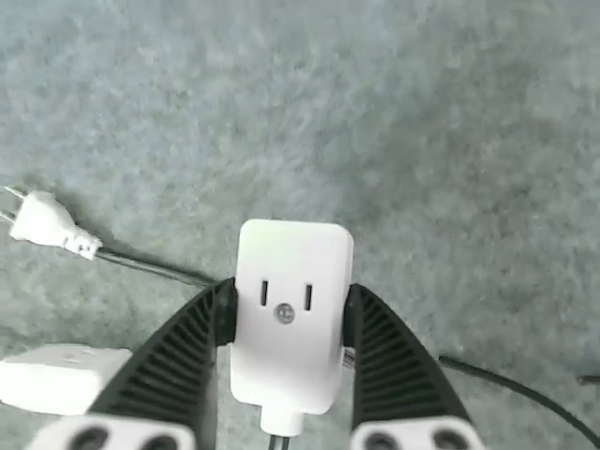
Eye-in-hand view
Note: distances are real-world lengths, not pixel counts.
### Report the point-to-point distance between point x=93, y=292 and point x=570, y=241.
approx. 21.6 cm

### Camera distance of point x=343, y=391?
approx. 19.2 cm

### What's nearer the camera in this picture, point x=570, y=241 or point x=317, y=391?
point x=317, y=391

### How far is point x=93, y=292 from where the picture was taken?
approx. 20.3 cm

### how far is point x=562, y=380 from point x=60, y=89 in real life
approx. 26.3 cm

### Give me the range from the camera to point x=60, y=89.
approx. 20.1 cm

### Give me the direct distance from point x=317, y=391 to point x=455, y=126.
approx. 12.5 cm

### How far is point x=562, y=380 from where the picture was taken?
approx. 18.2 cm

